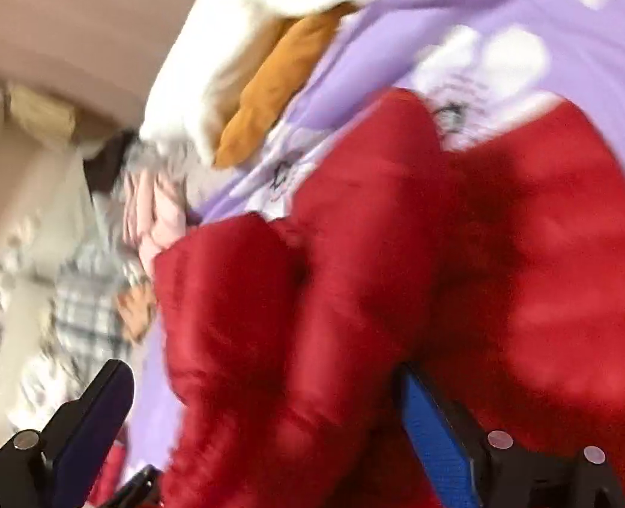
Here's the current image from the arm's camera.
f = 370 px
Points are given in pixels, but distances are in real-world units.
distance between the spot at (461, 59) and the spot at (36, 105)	167.8cm
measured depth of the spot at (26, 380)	84.0cm
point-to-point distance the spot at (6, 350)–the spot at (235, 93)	124.4cm
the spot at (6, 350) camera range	97.1cm
